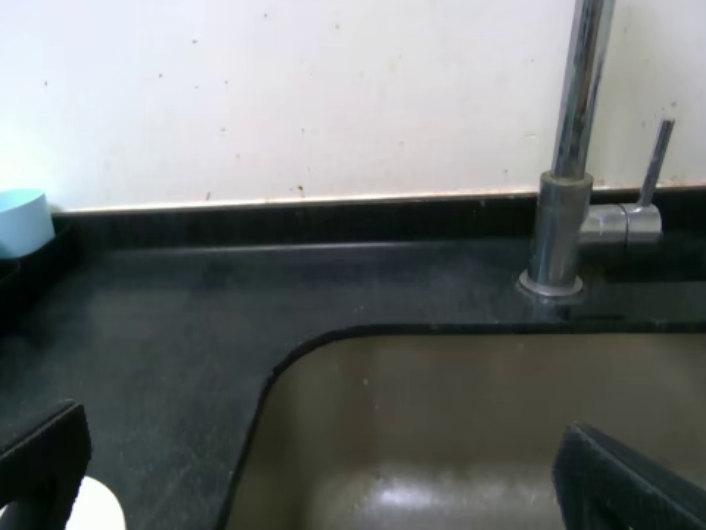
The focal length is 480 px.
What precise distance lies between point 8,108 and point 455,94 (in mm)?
445

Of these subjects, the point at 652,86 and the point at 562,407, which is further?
the point at 652,86

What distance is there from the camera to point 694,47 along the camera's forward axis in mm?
443

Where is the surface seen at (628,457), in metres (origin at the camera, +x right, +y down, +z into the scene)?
(0.046, 0.032, 0.082)

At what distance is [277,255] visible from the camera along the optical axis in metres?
0.494

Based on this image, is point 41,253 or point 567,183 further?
point 41,253

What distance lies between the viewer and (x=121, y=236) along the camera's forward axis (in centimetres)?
51.1

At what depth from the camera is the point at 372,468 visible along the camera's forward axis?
0.375 meters

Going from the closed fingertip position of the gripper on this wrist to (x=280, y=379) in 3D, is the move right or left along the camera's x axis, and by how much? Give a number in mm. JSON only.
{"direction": "left", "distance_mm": 45}

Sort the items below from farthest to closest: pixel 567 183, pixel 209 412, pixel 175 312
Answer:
pixel 175 312 > pixel 567 183 > pixel 209 412

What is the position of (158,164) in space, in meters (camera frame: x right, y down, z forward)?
(-0.203, -0.105, 0.490)

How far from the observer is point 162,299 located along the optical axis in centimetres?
43.3

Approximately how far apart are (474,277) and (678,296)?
0.511ft

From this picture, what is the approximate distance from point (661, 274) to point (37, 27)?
603 mm

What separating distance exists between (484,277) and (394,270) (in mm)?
80

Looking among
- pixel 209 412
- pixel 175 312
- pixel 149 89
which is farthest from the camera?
pixel 149 89

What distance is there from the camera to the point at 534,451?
1.264ft

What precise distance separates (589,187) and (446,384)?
0.184 m

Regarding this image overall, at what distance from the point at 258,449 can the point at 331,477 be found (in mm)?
99

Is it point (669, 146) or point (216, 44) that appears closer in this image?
point (216, 44)

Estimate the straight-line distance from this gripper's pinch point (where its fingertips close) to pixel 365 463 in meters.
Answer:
0.303

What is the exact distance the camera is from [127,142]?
1.573 feet

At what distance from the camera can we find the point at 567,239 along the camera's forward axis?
1.271 feet

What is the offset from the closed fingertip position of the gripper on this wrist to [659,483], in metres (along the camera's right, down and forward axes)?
(0.052, -0.003, -0.022)

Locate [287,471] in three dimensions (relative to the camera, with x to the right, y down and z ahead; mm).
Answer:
(-46, 143, 329)

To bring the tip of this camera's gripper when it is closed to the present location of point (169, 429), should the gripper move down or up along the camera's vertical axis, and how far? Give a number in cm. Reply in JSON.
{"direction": "down", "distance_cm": 6.9}

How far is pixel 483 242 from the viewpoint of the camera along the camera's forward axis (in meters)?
0.495
